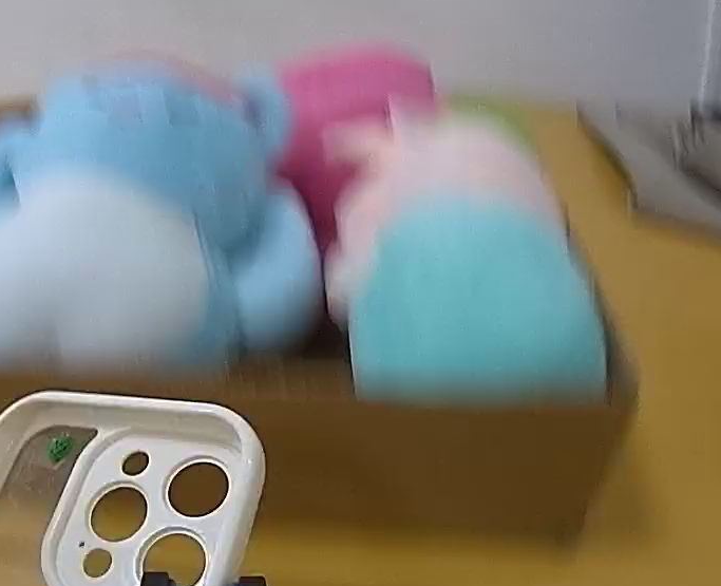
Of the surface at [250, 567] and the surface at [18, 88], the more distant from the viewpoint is the surface at [18, 88].
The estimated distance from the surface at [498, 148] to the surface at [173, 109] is 0.141 metres.
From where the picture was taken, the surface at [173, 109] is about 0.268 metres away.
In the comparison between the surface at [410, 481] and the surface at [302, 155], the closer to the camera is the surface at [410, 481].
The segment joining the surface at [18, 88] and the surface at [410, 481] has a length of 0.940 metres.
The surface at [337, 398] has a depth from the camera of 0.200 metres.
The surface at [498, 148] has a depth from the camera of 0.279 metres.
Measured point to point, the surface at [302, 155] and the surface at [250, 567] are 0.217 metres apart.
